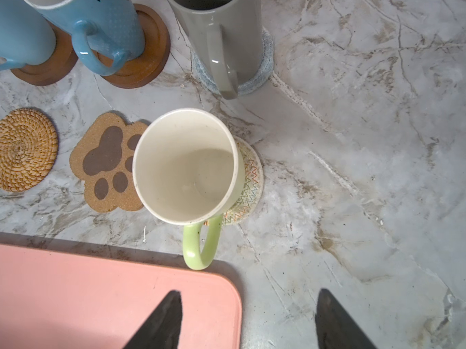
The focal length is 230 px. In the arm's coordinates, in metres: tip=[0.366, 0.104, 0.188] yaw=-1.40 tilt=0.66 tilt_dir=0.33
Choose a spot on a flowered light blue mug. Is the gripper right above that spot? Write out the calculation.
Flowered light blue mug: at (93, 10)
Spot straight below the gripper: (268, 248)
Gap right in the picture: about -0.157 m
Gap up in the picture: about 0.209 m
Picture right, in the arm's axes = (cos(yaw), sin(yaw)) = (cos(-1.40), sin(-1.40)) = (0.170, -0.985)
Picture up, in the arm's axes = (-sin(yaw), cos(yaw)) = (0.985, 0.170)
Move = gap right * picture right + gap up * picture up = -0.157 * (0.170, -0.985) + 0.209 * (0.985, 0.170) = (0.179, 0.190) m
Target = tip + move = (0.366, 0.104) + (0.179, 0.190) = (0.545, 0.294) m
Distance to move = sqrt(0.179^2 + 0.190^2) = 0.261 m
Lined up (within 0.02 m)? 0.261 >= 0.02, so no
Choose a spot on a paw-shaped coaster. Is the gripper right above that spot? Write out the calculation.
Paw-shaped coaster: at (105, 160)
Spot straight below the gripper: (268, 248)
Gap right in the picture: about -0.204 m
Gap up in the picture: about 0.097 m
Picture right, in the arm's axes = (cos(yaw), sin(yaw)) = (cos(-1.40), sin(-1.40)) = (0.170, -0.985)
Picture up, in the arm's axes = (-sin(yaw), cos(yaw)) = (0.985, 0.170)
Move = gap right * picture right + gap up * picture up = -0.204 * (0.170, -0.985) + 0.097 * (0.985, 0.170) = (0.061, 0.217) m
Target = tip + move = (0.366, 0.104) + (0.061, 0.217) = (0.427, 0.321) m
Distance to move = sqrt(0.061^2 + 0.217^2) = 0.225 m
Lined up (within 0.02 m)? 0.225 >= 0.02, so no
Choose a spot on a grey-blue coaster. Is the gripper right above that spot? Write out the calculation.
Grey-blue coaster: at (259, 74)
Spot straight below the gripper: (268, 248)
Gap right in the picture: about -0.008 m
Gap up in the picture: about 0.193 m
Picture right, in the arm's axes = (cos(yaw), sin(yaw)) = (cos(-1.40), sin(-1.40)) = (0.170, -0.985)
Picture up, in the arm's axes = (-sin(yaw), cos(yaw)) = (0.985, 0.170)
Move = gap right * picture right + gap up * picture up = -0.008 * (0.170, -0.985) + 0.193 * (0.985, 0.170) = (0.189, 0.041) m
Target = tip + move = (0.366, 0.104) + (0.189, 0.041) = (0.555, 0.145) m
Distance to move = sqrt(0.189^2 + 0.041^2) = 0.193 m
Lined up (within 0.02 m)? 0.193 >= 0.02, so no
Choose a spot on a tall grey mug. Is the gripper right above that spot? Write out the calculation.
Tall grey mug: at (216, 14)
Spot straight below the gripper: (268, 248)
Gap right in the picture: about -0.032 m
Gap up in the picture: about 0.174 m
Picture right, in the arm's axes = (cos(yaw), sin(yaw)) = (cos(-1.40), sin(-1.40)) = (0.170, -0.985)
Picture up, in the arm's axes = (-sin(yaw), cos(yaw)) = (0.985, 0.170)
Move = gap right * picture right + gap up * picture up = -0.032 * (0.170, -0.985) + 0.174 * (0.985, 0.170) = (0.166, 0.061) m
Target = tip + move = (0.366, 0.104) + (0.166, 0.061) = (0.532, 0.165) m
Distance to move = sqrt(0.166^2 + 0.061^2) = 0.177 m
Lined up (within 0.02 m)? 0.177 >= 0.02, so no
